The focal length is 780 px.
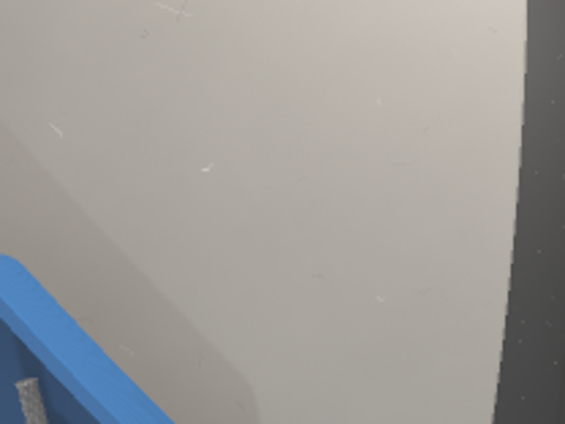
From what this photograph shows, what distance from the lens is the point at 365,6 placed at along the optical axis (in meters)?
0.27

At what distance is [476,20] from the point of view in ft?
0.89

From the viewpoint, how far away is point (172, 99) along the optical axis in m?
0.27

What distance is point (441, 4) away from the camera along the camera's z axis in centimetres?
27.0
